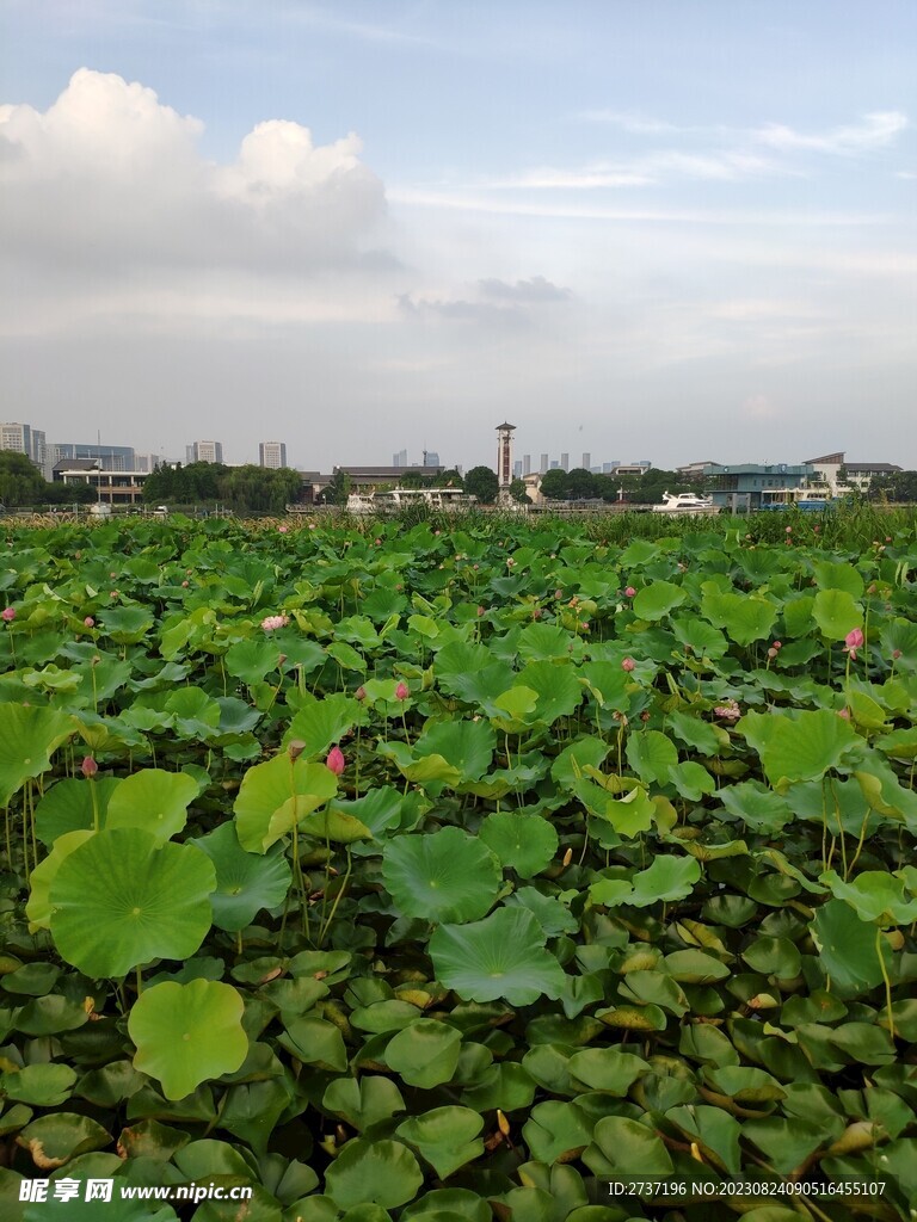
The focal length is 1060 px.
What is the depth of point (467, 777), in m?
3.397
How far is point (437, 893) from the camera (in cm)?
316.2
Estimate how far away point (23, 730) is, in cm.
323.4
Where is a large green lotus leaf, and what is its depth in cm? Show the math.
Location: (130, 902)
Edges: (51, 924), (215, 877)
Apparent size = sqrt((215 - 51)^2 + (924 - 877)^2) = 171 px
True size ≈ 48.0 cm
Depth = focal length * true size / apparent size = 1060 * 48.0 / 171 = 297.5 cm
